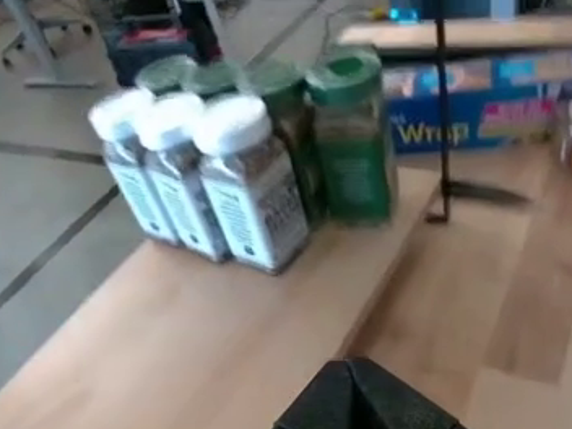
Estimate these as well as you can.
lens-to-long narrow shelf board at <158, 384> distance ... 0.312 m.
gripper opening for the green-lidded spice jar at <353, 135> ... 0.044 m.
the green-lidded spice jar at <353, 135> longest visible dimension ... 0.110 m.
